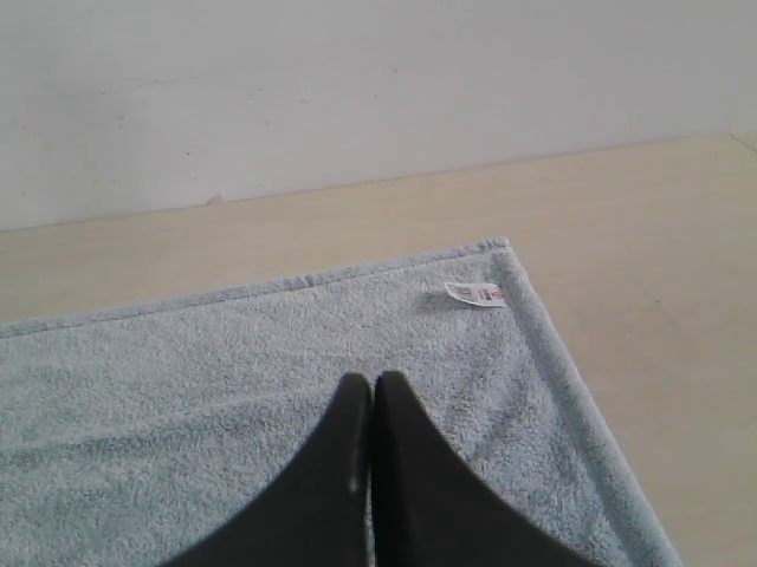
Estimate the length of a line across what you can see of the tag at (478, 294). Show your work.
Physical size ~ 4.3 cm
Edges: (447, 294), (501, 295)
Size in the image = sqrt((501 - 447)**2 + (295 - 294)**2) = 54 px
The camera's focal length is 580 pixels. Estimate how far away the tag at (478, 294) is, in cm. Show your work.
Distance from the camera = focal length * physical size / size in the image = 580 * 4.3 / 54 = 46.2 cm
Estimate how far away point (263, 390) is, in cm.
40.1
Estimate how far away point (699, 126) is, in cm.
66.3
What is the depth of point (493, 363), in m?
0.394
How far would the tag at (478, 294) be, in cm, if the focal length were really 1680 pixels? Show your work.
Distance from the camera = focal length * physical size / size in the image = 1680 * 4.3 / 54 = 133.8 cm
